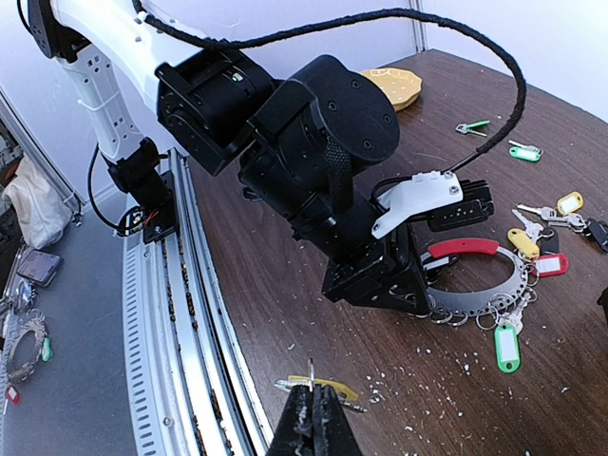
Prompt: Along the viewing direction, how far away is the surface at (346,342) in millimeters? Reply in plain English.
Response: The surface at (346,342) is at a depth of 303mm.

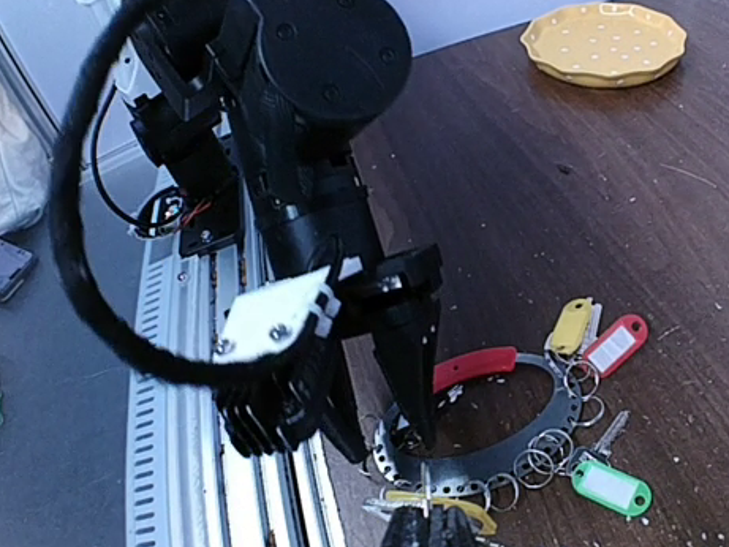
Prompt: Along the viewing direction, how far away is the surface at (320,11) in millimeters? Reply in plain English.
Response: The surface at (320,11) is at a depth of 175mm.

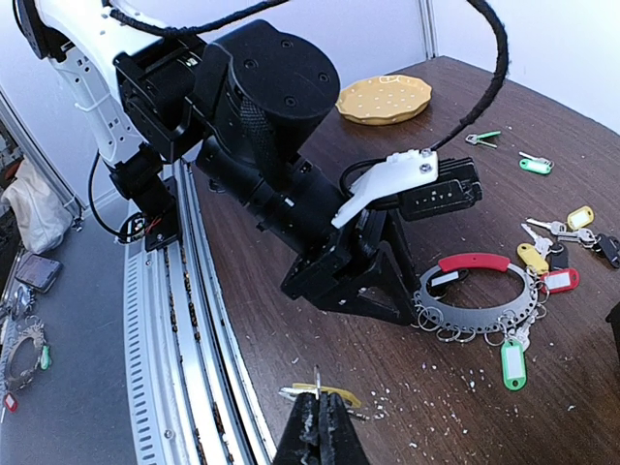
Prompt: Along the viewing direction, how far away is the surface at (53,363) in millimeters? Reply in plain English.
Response: The surface at (53,363) is at a depth of 377mm.

